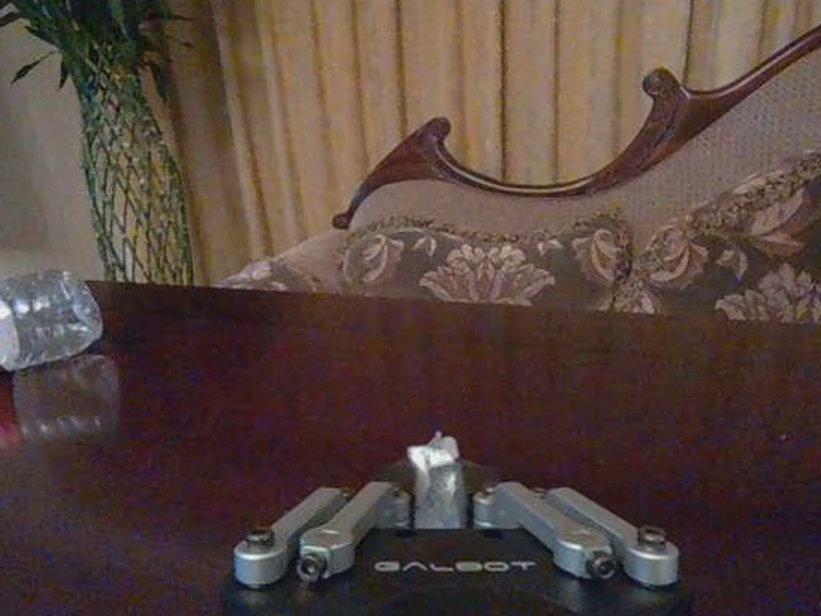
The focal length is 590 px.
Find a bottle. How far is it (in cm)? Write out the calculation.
Position in the image: (11, 329)
Edges: (4, 278), (22, 368)
Size in pixels = sqrt((22 - 4)^2 + (368 - 278)^2) = 92 px
Actual size ≈ 6.3 cm
Distance from the camera = focal length * actual size / size in pixels = 590 * 6.3 / 92 = 40.4 cm
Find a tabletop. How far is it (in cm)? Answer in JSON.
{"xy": [234, 428], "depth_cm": 32.2}
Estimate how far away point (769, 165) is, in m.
1.192
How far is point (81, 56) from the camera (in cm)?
170.2
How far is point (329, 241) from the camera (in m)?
1.686
